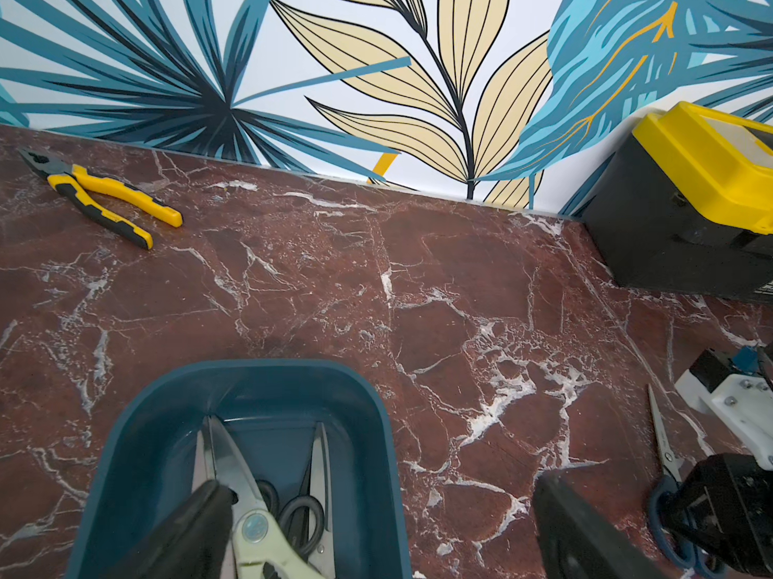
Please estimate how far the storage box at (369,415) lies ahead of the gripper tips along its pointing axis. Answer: 0.124 m more.
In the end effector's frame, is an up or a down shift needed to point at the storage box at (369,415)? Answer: You'd move down.
